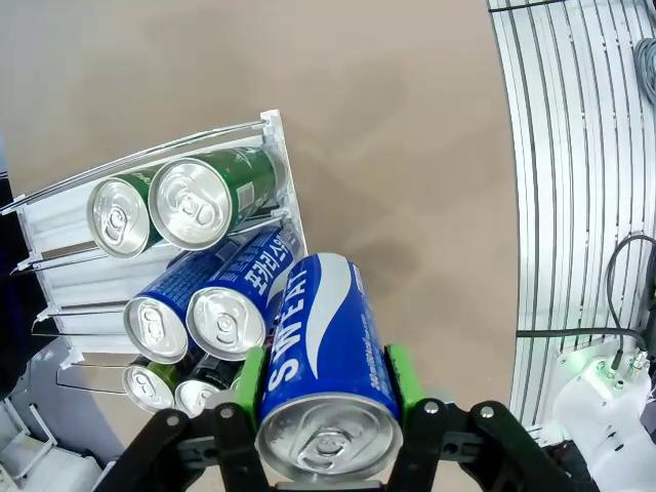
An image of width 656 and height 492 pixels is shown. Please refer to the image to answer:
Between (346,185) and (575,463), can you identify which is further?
(575,463)

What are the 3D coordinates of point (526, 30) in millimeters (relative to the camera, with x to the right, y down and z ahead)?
(252, -279, 366)

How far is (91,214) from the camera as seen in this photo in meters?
0.201

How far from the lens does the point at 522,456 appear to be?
0.252ft

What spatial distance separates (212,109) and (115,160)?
0.407ft

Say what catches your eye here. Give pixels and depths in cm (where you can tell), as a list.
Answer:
- blue-and-white aluminium can (326, 338): 13.0 cm
- white wire dispenser (56, 220)

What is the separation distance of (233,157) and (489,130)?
222 millimetres

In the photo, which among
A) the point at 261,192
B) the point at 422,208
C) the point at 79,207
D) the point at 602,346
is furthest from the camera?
the point at 602,346

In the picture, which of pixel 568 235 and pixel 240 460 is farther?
pixel 568 235

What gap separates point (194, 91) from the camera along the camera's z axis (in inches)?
12.03

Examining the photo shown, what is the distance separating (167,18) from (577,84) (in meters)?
0.497

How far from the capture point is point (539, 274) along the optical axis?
18.35 inches

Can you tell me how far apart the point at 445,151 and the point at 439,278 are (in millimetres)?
121

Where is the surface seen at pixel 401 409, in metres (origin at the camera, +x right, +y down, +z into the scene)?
(0.024, 0.053, 0.112)

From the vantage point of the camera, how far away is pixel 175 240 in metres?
0.198

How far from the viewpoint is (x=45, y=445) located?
181.8cm

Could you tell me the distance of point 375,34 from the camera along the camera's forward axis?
10.94 inches

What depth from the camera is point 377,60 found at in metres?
0.286
